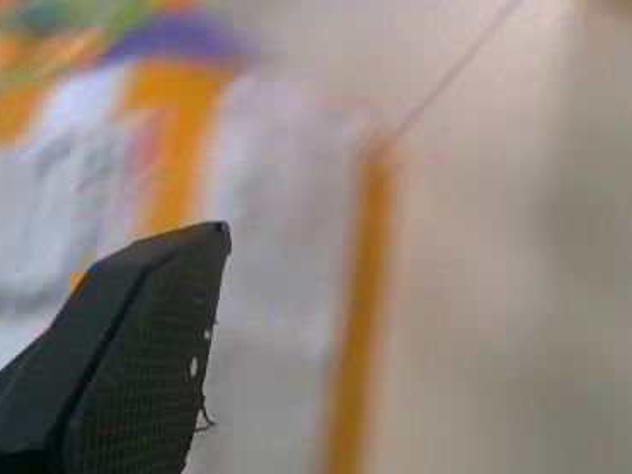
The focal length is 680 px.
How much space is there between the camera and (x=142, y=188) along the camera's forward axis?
225 millimetres

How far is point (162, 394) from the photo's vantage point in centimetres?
8.0

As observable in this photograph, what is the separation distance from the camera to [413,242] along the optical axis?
26.5cm

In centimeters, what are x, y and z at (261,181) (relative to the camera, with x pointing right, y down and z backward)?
(-1.7, -1.8, -22.1)

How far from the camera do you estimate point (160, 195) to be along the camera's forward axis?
0.22m

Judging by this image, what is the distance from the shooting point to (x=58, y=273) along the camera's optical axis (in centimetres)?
23.3

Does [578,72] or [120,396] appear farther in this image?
[578,72]

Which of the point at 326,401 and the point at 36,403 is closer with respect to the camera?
the point at 36,403

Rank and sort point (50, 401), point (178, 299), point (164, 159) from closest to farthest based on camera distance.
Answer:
point (50, 401)
point (178, 299)
point (164, 159)

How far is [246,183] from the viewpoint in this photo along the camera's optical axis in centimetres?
21.8

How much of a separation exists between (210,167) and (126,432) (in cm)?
15.2

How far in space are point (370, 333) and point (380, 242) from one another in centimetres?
3.7

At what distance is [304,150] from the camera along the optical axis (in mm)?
236

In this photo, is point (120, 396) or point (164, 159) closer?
point (120, 396)

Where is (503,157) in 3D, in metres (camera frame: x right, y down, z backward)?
(0.073, -0.031, -0.255)

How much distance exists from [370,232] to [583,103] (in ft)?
0.31

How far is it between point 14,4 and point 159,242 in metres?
0.36

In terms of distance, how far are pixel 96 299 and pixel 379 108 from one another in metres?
0.23

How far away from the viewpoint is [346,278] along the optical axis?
0.817 feet

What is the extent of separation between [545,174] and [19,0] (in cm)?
31.4

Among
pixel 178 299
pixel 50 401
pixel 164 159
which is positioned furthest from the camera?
pixel 164 159

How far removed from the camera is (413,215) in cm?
26.9

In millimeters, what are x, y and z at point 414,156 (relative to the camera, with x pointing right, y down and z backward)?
(41, -34, -278)
